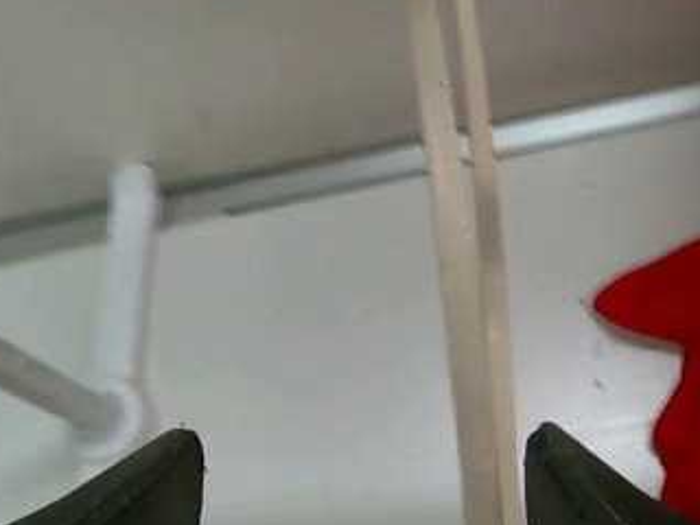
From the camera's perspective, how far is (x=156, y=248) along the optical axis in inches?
25.07

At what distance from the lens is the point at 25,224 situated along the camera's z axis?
0.671 metres

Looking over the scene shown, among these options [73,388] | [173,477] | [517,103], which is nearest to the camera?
[173,477]

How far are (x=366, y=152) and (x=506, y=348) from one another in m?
0.192

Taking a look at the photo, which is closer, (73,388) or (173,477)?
(173,477)

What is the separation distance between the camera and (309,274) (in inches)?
23.70

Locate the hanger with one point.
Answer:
[453,237]

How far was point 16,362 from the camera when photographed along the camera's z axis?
44.8 centimetres

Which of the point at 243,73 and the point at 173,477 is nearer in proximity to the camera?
the point at 173,477

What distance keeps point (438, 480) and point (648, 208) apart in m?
0.227

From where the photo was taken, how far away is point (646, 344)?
1.740 ft

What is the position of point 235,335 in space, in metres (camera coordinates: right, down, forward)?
(-0.078, 0.051, 0.595)

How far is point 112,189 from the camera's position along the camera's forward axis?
634 millimetres

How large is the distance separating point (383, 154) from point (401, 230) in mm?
69

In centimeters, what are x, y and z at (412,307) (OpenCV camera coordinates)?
(4.2, 3.0, 57.5)

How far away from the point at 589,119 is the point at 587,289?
13.2cm

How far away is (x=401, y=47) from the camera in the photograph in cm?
55.8

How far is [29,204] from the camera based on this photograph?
65.7 cm
